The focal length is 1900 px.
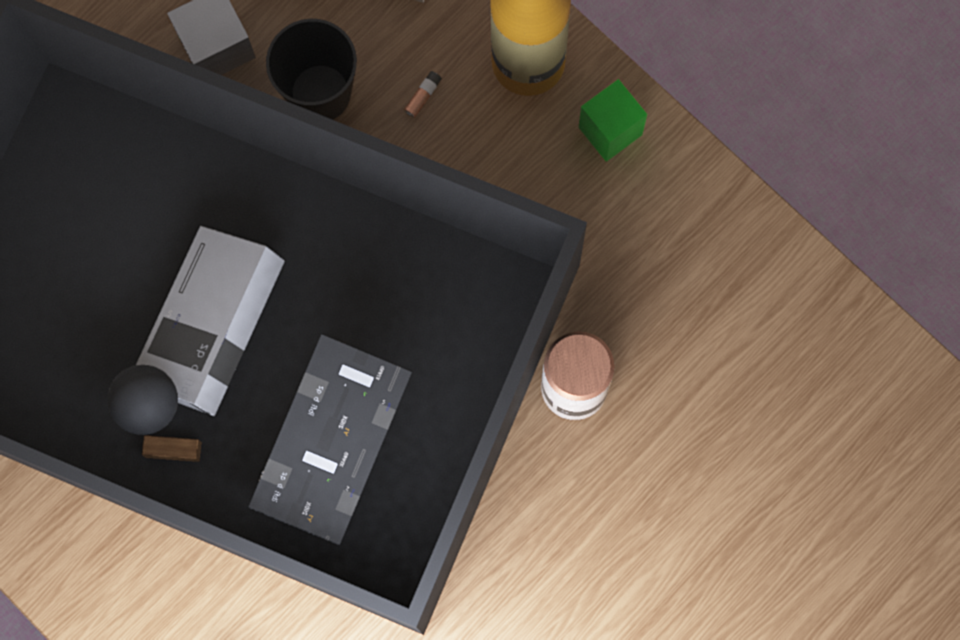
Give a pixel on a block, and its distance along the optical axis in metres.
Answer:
(171, 448), 1.856 metres

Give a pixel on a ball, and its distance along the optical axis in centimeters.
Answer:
(142, 399), 177.6 centimeters

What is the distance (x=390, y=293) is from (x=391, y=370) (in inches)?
6.27

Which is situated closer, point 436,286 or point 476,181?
point 476,181

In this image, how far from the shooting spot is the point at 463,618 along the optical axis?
1.844 m

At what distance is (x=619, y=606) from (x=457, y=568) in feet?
0.531

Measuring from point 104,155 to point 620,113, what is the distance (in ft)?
1.734

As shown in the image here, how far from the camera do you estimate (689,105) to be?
2782 millimetres

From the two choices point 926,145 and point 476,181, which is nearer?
point 476,181

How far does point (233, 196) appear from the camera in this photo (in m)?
1.931

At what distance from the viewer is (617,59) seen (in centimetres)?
195.9

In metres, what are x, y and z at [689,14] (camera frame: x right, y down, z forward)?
(0.310, -0.453, 2.811)

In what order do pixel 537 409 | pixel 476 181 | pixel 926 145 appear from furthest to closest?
1. pixel 926 145
2. pixel 537 409
3. pixel 476 181

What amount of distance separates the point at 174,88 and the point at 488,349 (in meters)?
0.401

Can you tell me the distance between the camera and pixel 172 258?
1918 mm

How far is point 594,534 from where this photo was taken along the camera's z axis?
73.18 inches

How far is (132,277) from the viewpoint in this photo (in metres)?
1.915

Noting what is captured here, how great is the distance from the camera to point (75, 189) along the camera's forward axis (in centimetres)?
193.4

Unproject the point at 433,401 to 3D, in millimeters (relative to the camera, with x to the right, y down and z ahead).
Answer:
(-46, 81, 1885)
